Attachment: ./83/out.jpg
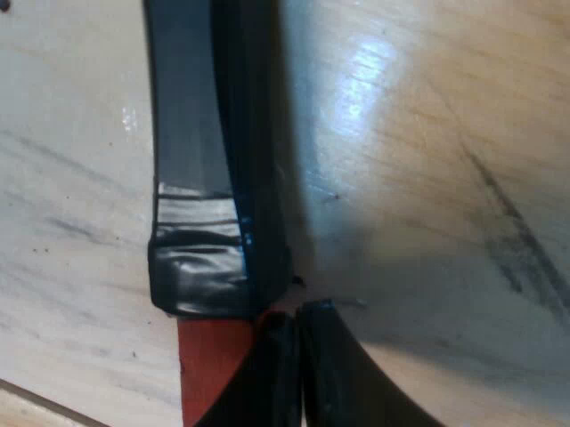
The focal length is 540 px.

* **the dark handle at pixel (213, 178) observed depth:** 10.8 cm
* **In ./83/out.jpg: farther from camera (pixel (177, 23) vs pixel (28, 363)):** pixel (28, 363)
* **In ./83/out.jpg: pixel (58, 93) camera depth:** 14.1 cm
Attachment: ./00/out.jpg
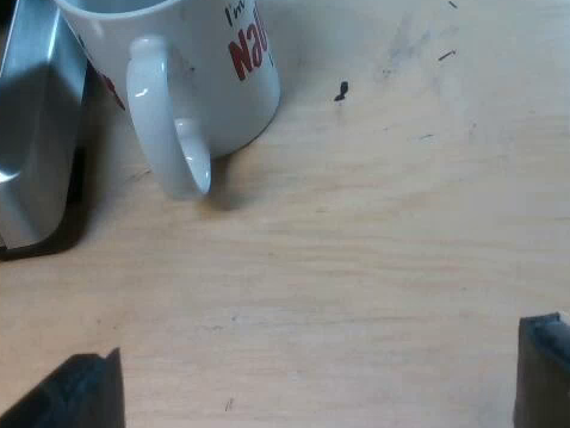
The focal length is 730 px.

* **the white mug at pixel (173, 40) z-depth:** 29.4 cm
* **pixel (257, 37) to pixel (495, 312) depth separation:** 4.6 cm
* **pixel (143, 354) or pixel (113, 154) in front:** pixel (143, 354)
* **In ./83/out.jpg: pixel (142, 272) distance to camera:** 15.1 cm
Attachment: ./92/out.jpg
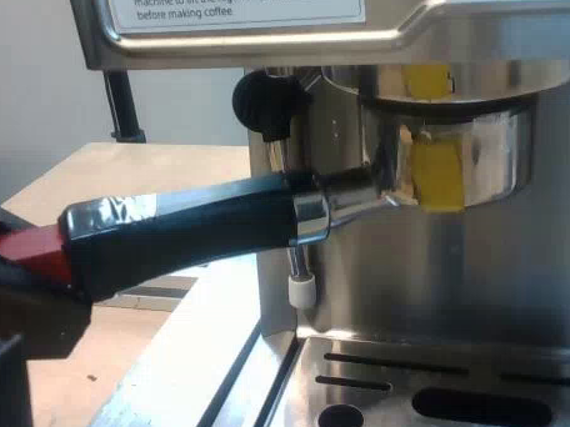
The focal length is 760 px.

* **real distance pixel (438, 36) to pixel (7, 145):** 139.2 cm
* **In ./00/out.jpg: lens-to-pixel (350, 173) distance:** 34.1 cm
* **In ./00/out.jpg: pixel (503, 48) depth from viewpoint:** 36.4 cm
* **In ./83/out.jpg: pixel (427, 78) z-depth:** 11.5 cm
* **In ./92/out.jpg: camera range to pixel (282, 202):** 25.0 cm
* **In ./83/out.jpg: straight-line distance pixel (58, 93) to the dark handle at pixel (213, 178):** 6.1 cm
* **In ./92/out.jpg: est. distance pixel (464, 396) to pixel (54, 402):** 24.3 cm
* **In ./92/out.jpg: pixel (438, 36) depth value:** 18.5 cm
